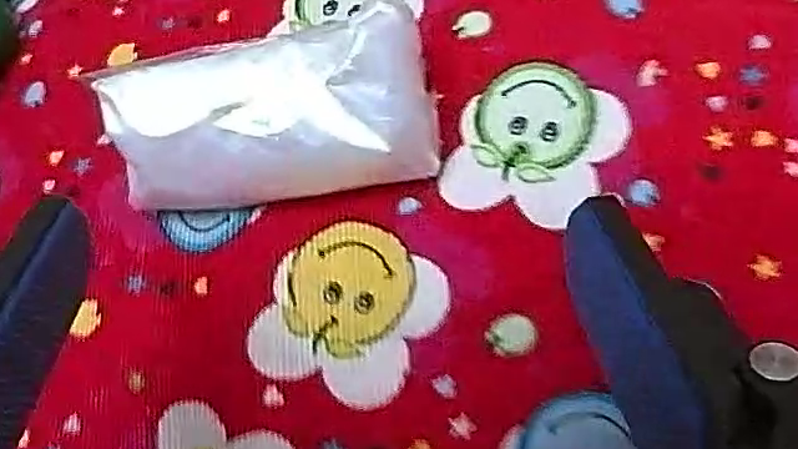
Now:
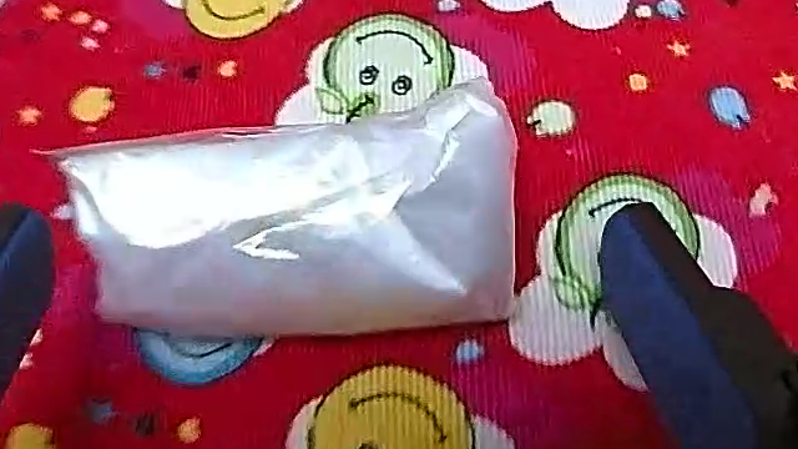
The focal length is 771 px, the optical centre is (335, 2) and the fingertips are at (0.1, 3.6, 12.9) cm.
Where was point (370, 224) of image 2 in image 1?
[316, 104]
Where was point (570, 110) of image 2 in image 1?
[488, 17]
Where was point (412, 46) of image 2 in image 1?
out of view
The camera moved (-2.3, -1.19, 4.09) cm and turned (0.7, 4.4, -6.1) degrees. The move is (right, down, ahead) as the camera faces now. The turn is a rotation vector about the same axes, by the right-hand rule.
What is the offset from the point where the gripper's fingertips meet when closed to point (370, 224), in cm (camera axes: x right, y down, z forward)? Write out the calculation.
Same point in image 1: (316, 104)
Lens distortion: small
Corrected for the turn = (316, 104) rotated by (-0.7, -4.4, 6.1) degrees = (245, 108)
Shift in x = 245 − 370 = -125 px
Pixels from centre = 245 − 335 = -90 px
Depth = (focal length × move right − pixels from centre × move ahead) / shift = (771 × (-2.3) − (-90) × 4.09) / (-125) = (-1773.3 − (-368.1)) / (-125) = -1405.2 / (-125) = 11.2 cm
Right of the camera = (x − centre x) × depth / focal length = (370 − 335) × 11.2 / 771 = 0.5 cm
Down from the camera = (y − centre y) × depth / focal length = (224 − 2) × 11.2 / 771 = 3.2 cm
From the fingertips = (right, down, depth) − fingertips = (0.5, 3.2, 11.2) − (0.1, 3.6, 12.9) = (0.4, -0.4, -1.7) cm
Is that point where the fingertips would close? yes
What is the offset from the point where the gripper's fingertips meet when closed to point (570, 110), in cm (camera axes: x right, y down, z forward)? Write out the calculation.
Same point in image 1: (488, 17)
Lens distortion: small
Corrected for the turn = (488, 17) rotated by (-0.7, -4.4, 6.1) degrees = (425, 39)
Shift in x = 425 − 570 = -145 px
Pixels from centre = 425 − 335 = 90 px
Depth = (focal length × move right − pixels from centre × move ahead) / shift = (771 × (-2.3) − 90 × 4.09) / (-145) = (-1773.3 − 368.1) / (-145) = -2141.4 / (-145) = 14.8 cm
Right of the camera ≈ 4.7 cm
Down from the camera ≈ 2.1 cm
From the fingertips = (right, down, depth) − fingertips = (4.7, 2.1, 14.8) − (0.1, 3.6, 12.9) = (4.6, -1.5, 1.9) cm
Is that point where the fingertips would close? no
